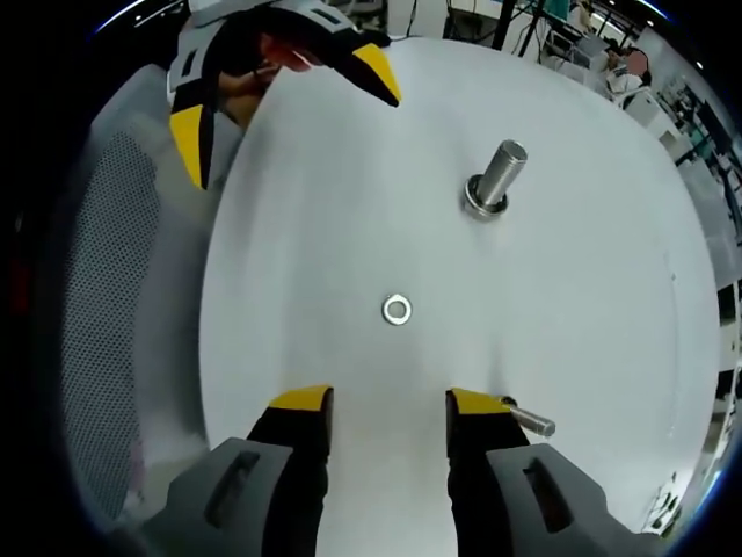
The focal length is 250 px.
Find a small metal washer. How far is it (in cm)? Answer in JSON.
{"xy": [395, 298], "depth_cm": 15.9}
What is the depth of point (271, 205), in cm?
18.0
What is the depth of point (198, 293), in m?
0.171
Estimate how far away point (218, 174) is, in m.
0.193
